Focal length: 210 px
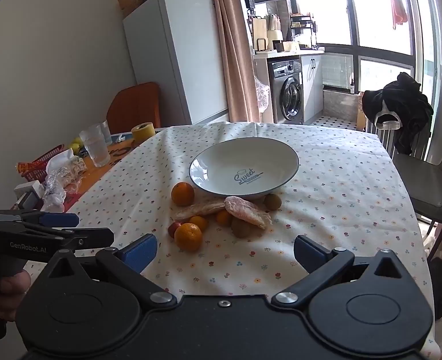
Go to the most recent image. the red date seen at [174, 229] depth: 31.1 centimeters
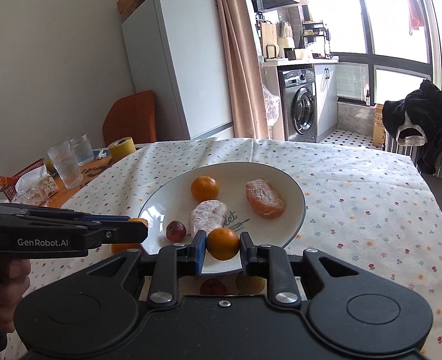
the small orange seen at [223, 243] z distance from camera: 12.0 centimeters
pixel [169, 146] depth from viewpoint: 59.8 centimeters
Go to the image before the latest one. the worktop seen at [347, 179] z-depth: 36.2 centimeters
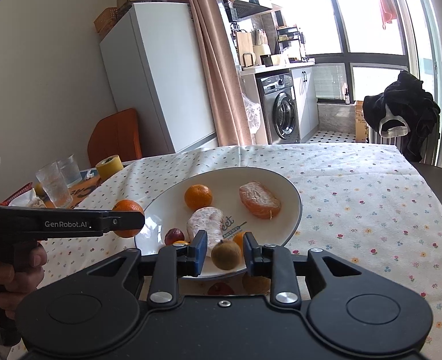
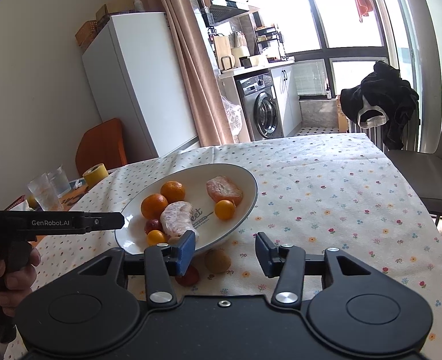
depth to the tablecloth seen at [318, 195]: 27.6 centimeters
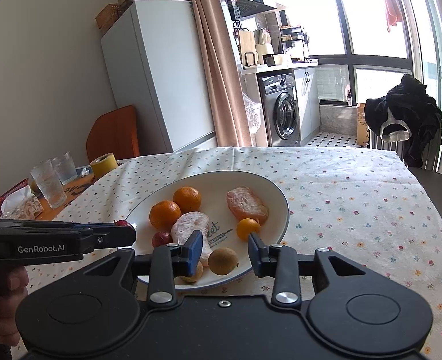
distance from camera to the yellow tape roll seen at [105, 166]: 55.2 centimeters
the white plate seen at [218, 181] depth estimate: 32.8 centimeters
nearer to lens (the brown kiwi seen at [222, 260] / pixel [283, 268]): pixel [283, 268]
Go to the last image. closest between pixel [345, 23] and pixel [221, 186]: pixel [221, 186]
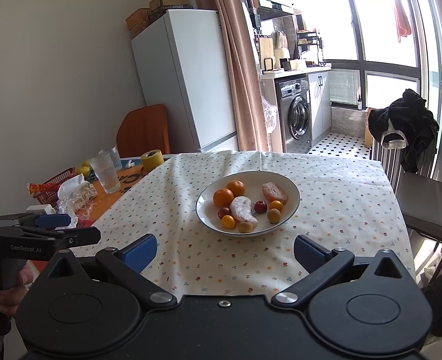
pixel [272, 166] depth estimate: 60.0 centimeters
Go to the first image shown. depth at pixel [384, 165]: 37.3 centimeters
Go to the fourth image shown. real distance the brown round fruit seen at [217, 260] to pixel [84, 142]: 140.2 centimeters
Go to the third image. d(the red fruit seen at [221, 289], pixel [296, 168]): 26.9 centimeters
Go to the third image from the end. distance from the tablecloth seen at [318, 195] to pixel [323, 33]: 266.6 centimeters
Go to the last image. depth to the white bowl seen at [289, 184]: 43.7 centimeters
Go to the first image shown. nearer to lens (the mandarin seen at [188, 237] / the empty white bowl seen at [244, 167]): the mandarin
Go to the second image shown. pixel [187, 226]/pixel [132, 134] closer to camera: pixel [187, 226]
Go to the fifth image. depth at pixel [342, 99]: 229.7 centimeters
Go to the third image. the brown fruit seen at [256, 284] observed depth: 17.6 centimeters
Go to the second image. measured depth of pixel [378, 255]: 18.0 centimeters
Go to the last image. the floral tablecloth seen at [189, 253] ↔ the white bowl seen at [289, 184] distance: 24.7 centimeters
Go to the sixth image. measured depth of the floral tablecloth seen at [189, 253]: 37.4 centimeters
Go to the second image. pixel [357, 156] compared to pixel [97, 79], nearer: pixel [357, 156]
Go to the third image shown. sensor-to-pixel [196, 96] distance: 116.1 centimeters
